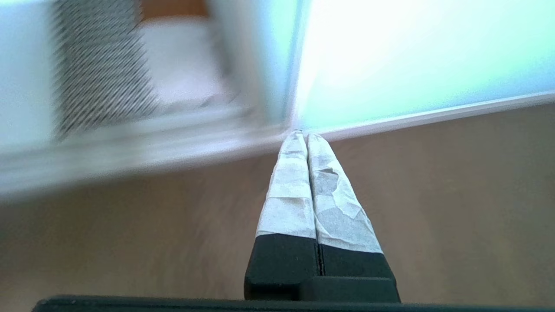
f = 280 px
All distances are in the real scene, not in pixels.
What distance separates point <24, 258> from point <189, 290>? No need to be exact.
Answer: Roughly 45 centimetres
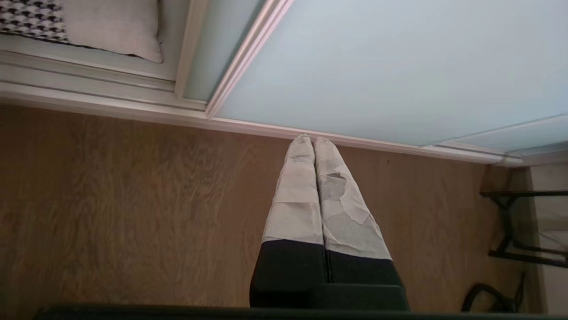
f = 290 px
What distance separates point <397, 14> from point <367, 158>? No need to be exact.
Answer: Roughly 81 centimetres
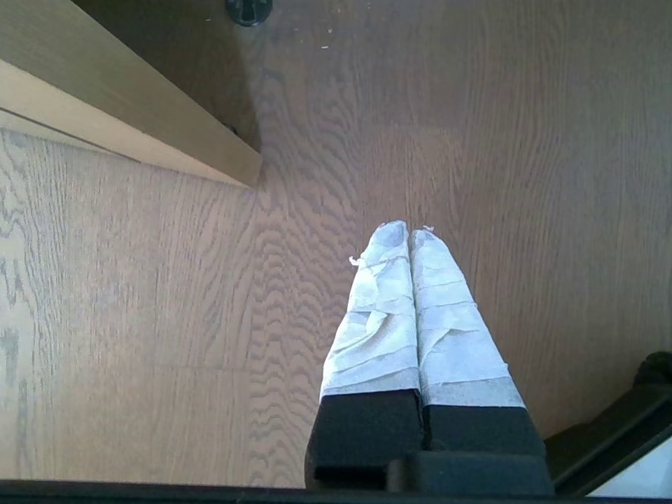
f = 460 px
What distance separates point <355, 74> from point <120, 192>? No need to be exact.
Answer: Roughly 34 centimetres
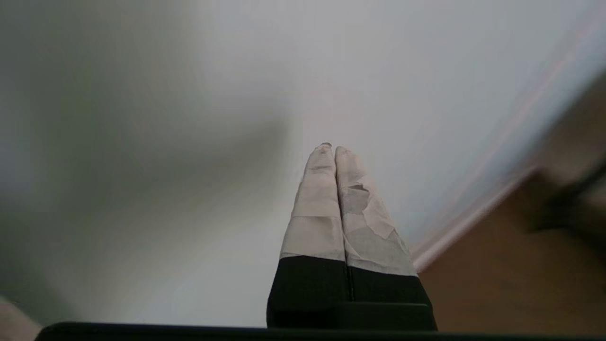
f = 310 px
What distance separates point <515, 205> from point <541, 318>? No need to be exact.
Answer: Roughly 47 centimetres
